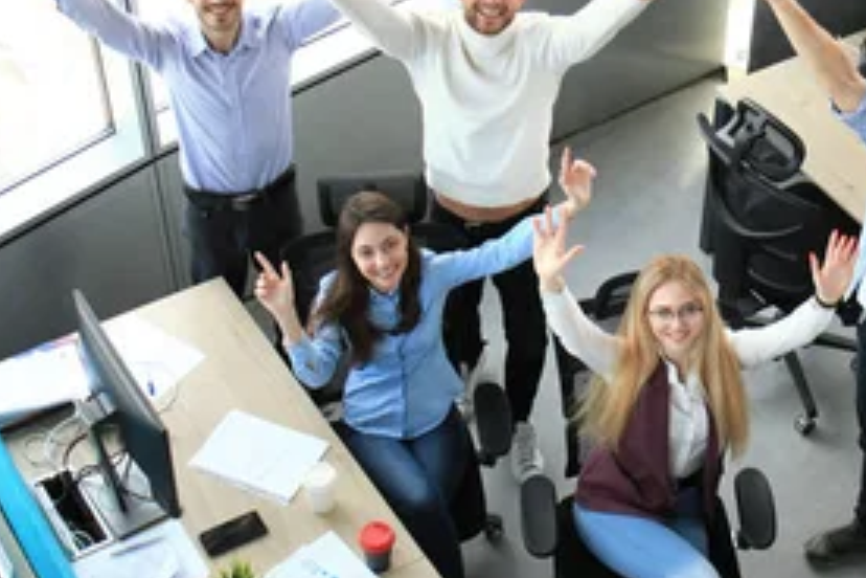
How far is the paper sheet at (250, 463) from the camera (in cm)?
416.4
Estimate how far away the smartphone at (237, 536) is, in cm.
396.9
